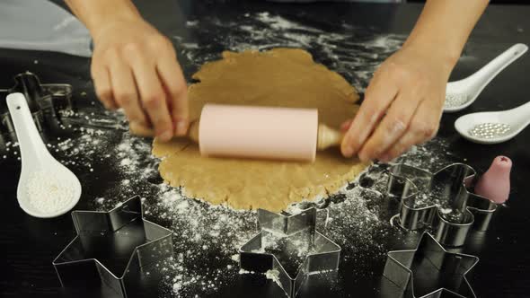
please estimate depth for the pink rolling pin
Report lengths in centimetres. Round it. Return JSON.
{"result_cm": 59}
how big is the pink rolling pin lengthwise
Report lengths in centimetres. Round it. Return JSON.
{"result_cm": 20}
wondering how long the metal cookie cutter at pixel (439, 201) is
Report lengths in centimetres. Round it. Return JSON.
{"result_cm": 10}
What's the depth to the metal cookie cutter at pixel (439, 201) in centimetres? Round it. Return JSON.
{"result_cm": 61}
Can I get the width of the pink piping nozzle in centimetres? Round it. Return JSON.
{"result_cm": 3}
